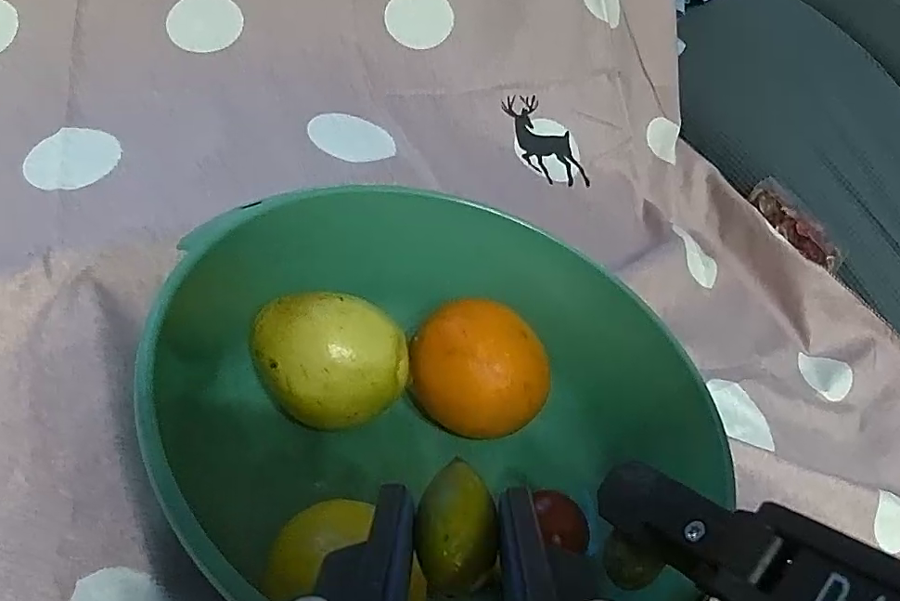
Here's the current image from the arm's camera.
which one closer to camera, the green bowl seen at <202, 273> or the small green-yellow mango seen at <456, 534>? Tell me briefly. The small green-yellow mango is in front.
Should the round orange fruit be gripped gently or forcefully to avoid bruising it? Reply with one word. Gently
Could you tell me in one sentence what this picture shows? A dark gripper reaches into a green bowl of assorted fruit resting on a pinkish cloth with pale spots and a deer print.
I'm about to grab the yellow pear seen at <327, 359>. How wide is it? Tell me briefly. 6.0 centimetres, roughly.
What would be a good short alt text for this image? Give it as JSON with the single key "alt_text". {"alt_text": "Gripper jaws over a green bowl of fruit on a spotted cloth"}
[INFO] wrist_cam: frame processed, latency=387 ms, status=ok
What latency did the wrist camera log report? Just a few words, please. 387 ms
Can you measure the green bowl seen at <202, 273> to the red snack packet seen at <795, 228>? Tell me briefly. It comes to 54.7 centimetres.
